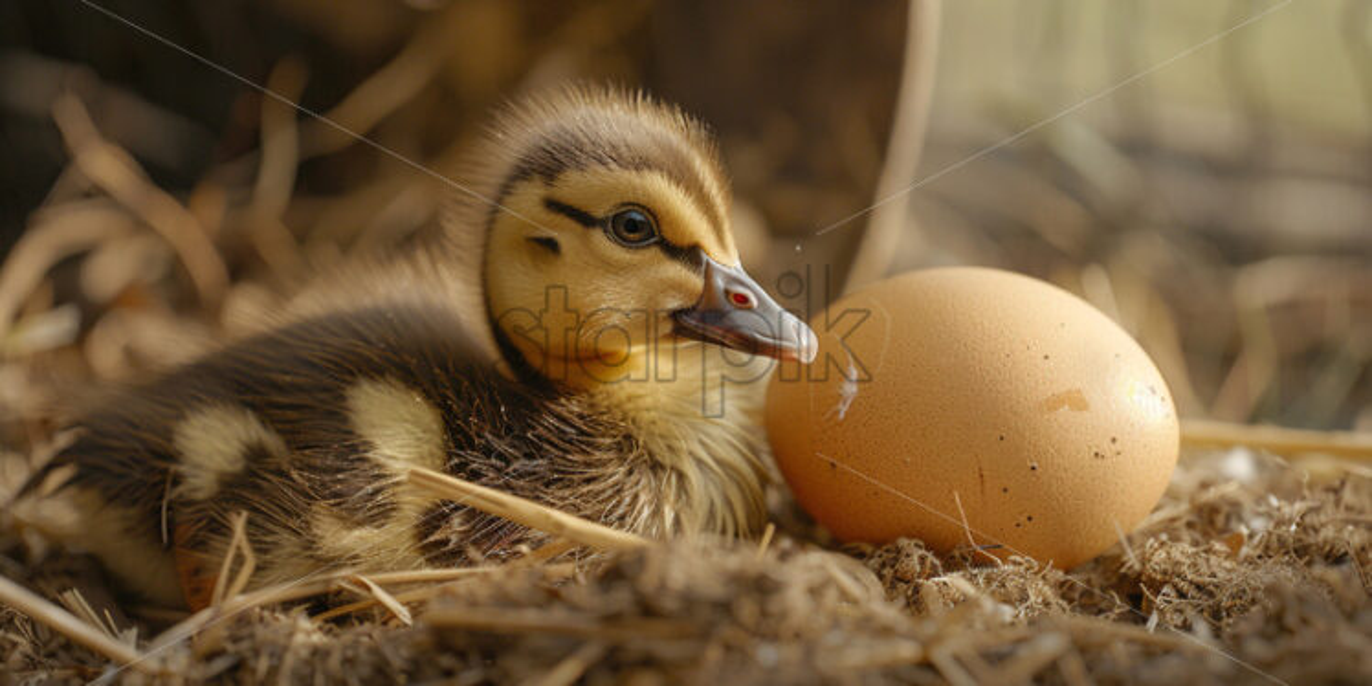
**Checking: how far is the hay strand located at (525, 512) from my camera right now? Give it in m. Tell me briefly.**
Roughly 0.170 meters.

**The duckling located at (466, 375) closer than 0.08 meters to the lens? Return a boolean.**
false

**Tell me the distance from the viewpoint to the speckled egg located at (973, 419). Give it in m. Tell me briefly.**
About 0.182 meters from the camera.

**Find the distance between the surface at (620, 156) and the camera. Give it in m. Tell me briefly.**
Roughly 0.187 meters from the viewpoint.

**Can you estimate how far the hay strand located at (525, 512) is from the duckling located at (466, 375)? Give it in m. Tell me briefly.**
Somewhere around 0.034 meters.

